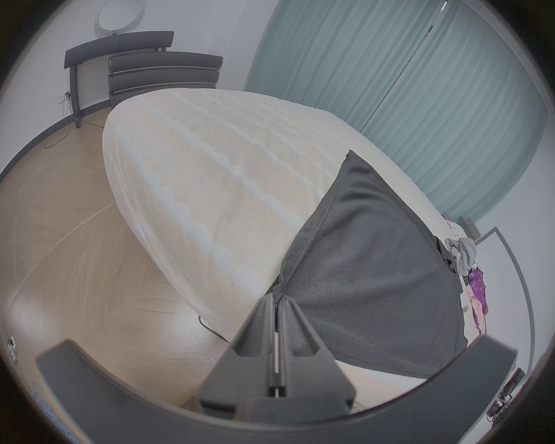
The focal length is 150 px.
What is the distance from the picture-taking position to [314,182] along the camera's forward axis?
0.212 m

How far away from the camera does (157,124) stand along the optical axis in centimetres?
16.3

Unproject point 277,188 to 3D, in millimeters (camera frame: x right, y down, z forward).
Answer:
(0, -40, 173)

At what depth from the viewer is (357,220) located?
0.195 meters

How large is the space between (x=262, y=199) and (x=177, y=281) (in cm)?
16.9

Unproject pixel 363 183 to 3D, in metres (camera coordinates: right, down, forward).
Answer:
(0.170, -0.076, 0.264)

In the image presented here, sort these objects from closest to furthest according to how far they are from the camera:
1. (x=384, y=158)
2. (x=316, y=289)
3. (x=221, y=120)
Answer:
(x=316, y=289) → (x=221, y=120) → (x=384, y=158)

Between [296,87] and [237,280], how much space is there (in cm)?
201.5

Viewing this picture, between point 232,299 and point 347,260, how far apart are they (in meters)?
0.119

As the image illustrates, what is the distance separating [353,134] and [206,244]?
985 millimetres

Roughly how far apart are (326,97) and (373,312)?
1841 mm

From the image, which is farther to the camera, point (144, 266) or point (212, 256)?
point (144, 266)

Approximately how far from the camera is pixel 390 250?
0.625 feet

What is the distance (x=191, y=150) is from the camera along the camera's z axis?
15.7cm

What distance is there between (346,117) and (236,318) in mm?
1791

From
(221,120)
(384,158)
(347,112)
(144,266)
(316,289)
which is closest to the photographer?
(316,289)

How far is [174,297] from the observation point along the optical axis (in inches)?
14.80

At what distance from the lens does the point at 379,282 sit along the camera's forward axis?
0.484 ft

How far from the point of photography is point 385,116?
1047 millimetres

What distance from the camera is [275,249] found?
0.424 feet

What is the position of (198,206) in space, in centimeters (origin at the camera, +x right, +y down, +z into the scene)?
(-7.2, -1.4, 12.8)

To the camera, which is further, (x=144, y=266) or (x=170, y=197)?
(x=144, y=266)

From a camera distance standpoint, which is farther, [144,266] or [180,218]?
[144,266]
